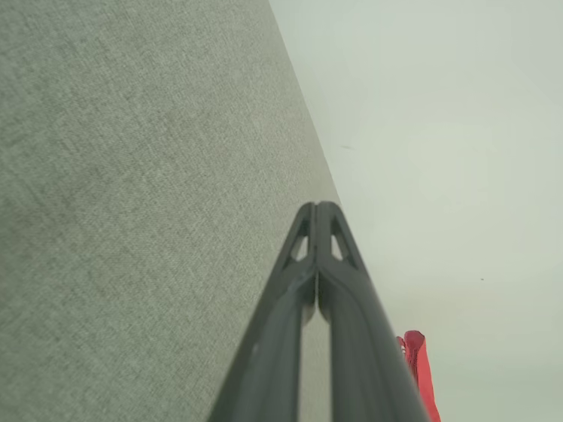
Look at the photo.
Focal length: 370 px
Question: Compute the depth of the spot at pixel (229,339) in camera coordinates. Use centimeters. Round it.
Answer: 24 cm

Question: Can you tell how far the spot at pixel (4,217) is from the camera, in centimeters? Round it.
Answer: 14 cm

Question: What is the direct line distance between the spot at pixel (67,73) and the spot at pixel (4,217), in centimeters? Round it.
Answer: 7 cm

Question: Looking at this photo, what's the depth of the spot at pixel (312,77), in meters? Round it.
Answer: 0.55 m

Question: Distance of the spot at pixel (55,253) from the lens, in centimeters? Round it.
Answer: 15 cm

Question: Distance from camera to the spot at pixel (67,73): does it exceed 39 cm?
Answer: Nope

